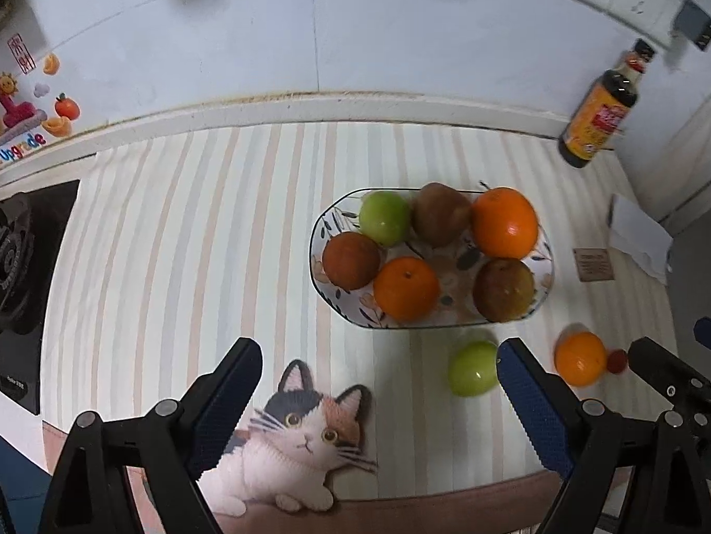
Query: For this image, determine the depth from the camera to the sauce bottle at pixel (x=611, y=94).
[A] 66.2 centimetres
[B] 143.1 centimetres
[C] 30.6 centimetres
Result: [C]
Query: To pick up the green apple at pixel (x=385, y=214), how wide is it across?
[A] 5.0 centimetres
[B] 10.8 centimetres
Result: [A]
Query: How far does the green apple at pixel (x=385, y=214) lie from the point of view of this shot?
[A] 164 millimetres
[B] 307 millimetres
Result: [B]
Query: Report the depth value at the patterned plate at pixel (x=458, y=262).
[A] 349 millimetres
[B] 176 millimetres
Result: [A]
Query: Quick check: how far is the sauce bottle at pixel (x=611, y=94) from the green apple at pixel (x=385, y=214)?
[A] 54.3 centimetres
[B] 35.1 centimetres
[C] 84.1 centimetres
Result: [B]
